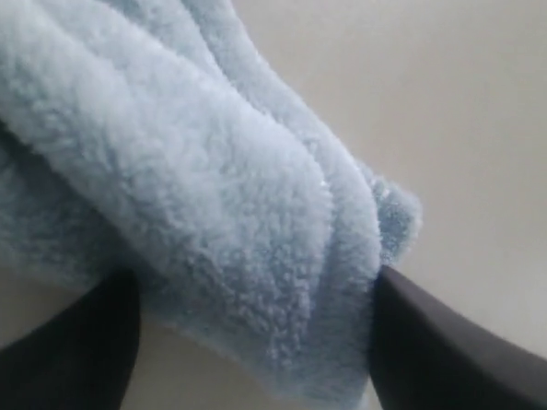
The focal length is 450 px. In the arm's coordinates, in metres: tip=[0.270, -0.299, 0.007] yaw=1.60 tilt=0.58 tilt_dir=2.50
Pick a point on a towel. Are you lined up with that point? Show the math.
Towel: pixel (133, 137)
Spot straight below the gripper: (257, 321)
Offset right in the picture: about -0.036 m
Offset up in the picture: about 0.041 m
Picture right, in the arm's axes = (cos(yaw), sin(yaw)) = (cos(1.60), sin(1.60)) = (-0.029, 1.000)
Picture up, in the arm's axes = (-sin(yaw), cos(yaw)) = (-1.000, -0.029)
Move = offset right * picture right + offset up * picture up = -0.036 * (-0.029, 1.000) + 0.041 * (-1.000, -0.029) = (-0.040, -0.037) m
Goal = tip + move = (0.270, -0.299) + (-0.040, -0.037) = (0.230, -0.336) m
Distance to move = sqrt((-0.040)^2 + (-0.037)^2) = 0.054 m
Lined up (within 0.02 m)? 0.054 >= 0.02, so no
